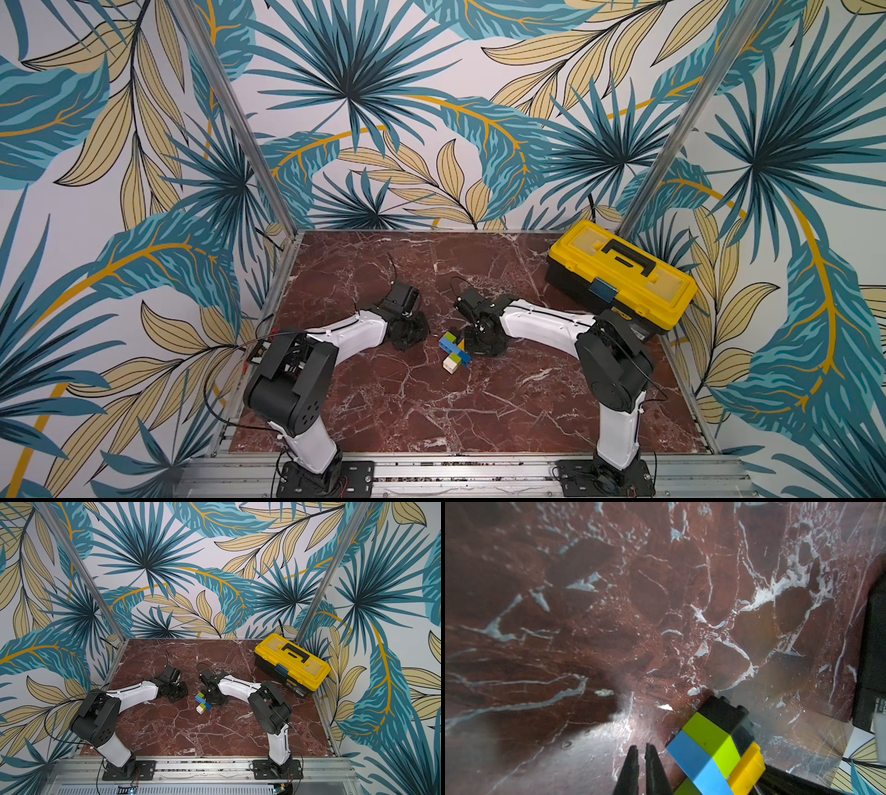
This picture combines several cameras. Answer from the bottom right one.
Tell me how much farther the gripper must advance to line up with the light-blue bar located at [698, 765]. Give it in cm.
The light-blue bar located at [698, 765] is 1.1 centimetres ahead.
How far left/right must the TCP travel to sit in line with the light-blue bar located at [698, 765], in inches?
From here, 1.5 inches to the right.
